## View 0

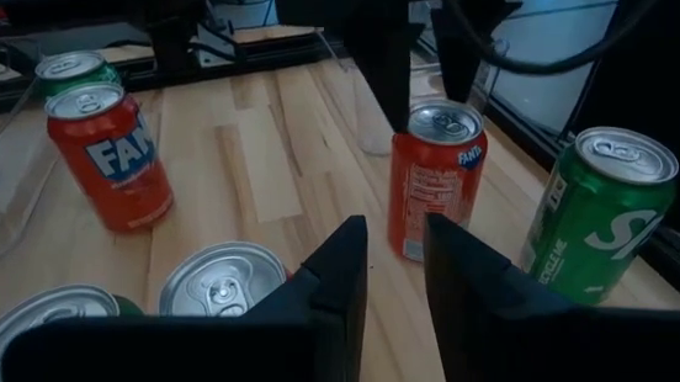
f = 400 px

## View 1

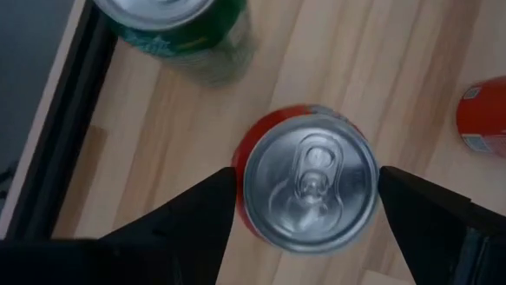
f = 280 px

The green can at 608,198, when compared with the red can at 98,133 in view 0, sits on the right.
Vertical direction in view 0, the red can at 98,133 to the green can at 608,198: down.
